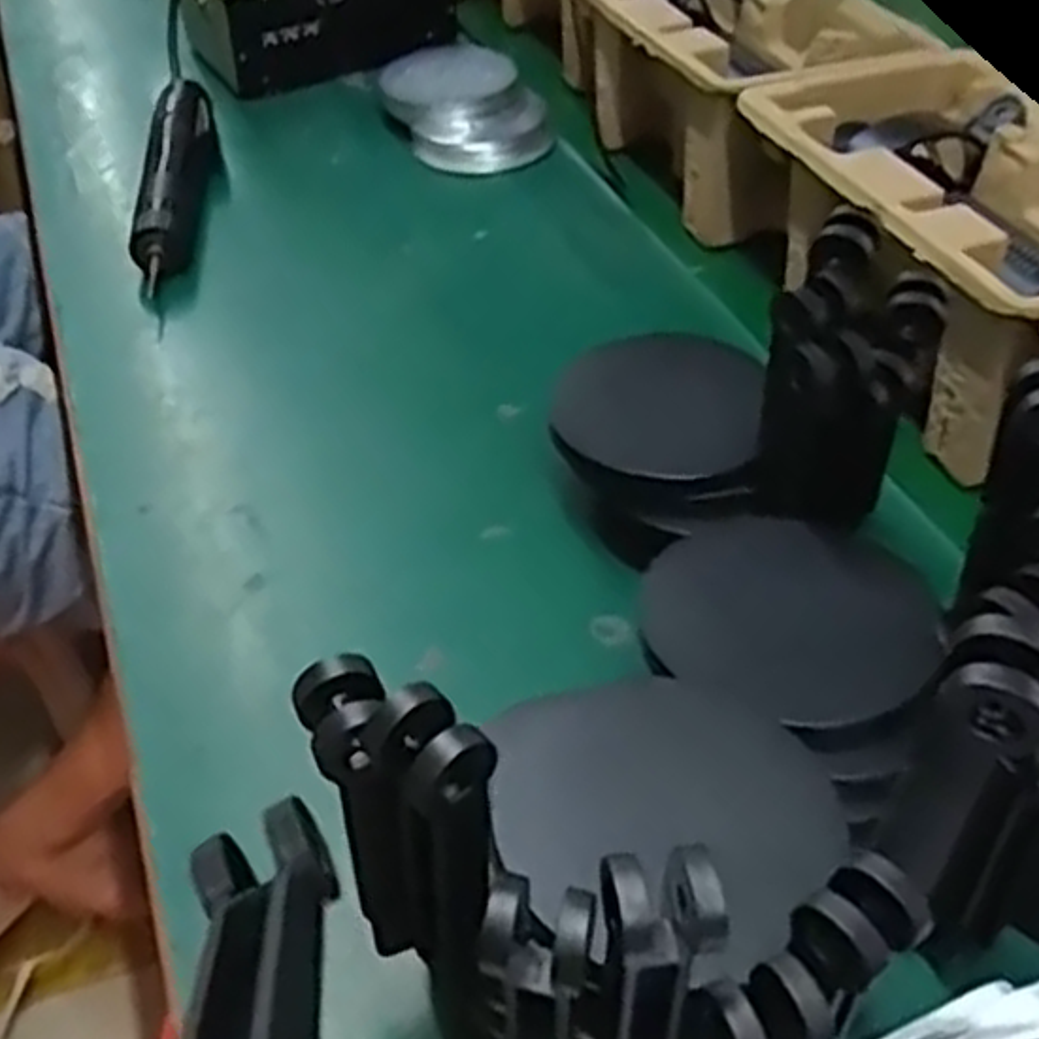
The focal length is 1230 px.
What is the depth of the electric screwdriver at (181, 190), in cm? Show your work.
Opposite edges: (193, 80), (151, 300)
Actual size parallel to the image plane ≈ 14.3 cm
Size in the image = sqrt((193 - 151)^2 + (300 - 80)^2) = 224 px
Distance from the camera = focal length * actual size / size in the image = 1230 * 14.3 / 224 = 78.5 cm
